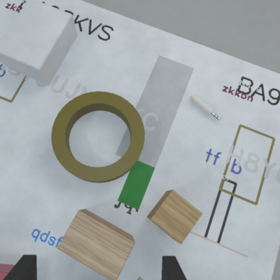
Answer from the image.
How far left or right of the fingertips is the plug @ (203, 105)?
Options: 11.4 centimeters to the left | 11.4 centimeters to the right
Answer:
11.4 centimeters to the right
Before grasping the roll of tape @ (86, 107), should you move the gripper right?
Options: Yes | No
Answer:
No
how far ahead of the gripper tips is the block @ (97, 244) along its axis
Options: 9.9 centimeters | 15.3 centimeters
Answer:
9.9 centimeters
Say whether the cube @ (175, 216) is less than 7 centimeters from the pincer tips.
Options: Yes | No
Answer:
No
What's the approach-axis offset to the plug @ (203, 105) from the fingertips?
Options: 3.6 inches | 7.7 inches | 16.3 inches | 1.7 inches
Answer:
7.7 inches
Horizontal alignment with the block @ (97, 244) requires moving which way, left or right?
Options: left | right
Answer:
left
